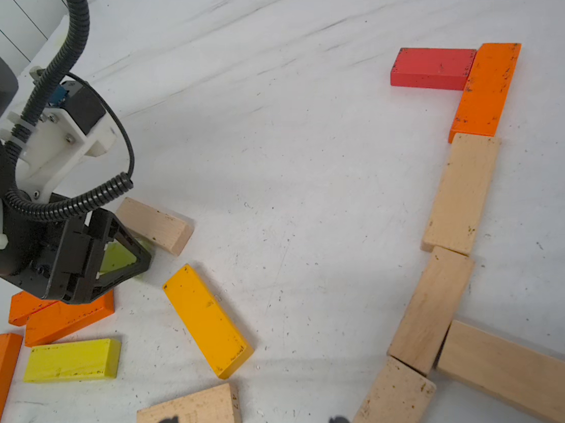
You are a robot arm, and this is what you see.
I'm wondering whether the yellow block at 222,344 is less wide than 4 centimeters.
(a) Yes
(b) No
(a)
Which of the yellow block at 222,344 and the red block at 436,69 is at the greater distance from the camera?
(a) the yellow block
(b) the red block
(b)
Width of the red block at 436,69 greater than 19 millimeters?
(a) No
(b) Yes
(b)
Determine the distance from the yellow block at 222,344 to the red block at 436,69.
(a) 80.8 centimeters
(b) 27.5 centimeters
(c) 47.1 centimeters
(b)
